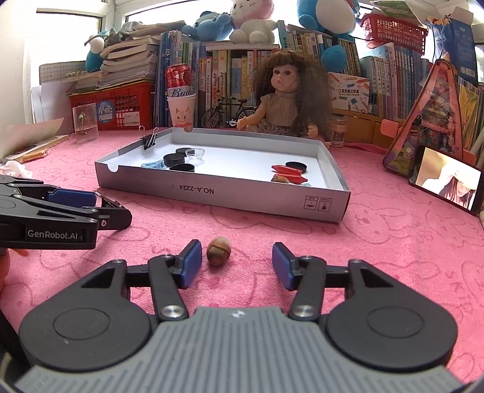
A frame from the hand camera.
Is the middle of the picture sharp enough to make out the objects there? Yes, the objects in the middle of the picture are clear and easy to make out.
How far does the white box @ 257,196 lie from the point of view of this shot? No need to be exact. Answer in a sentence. Its depth is about 22 centimetres.
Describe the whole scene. A pink tabletop holds a shallow tray-like container with small items in it, and black and blue gripper parts reach in at the front and left. Behind it are a long-haired doll, rows of books, a stack of papers and red baskets. Several plush toys sit along the top.
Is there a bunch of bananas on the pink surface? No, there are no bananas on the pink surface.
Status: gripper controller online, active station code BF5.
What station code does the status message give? The active station code is BF5.
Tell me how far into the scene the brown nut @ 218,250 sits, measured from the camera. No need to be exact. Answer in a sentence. It's 16 centimetres away.
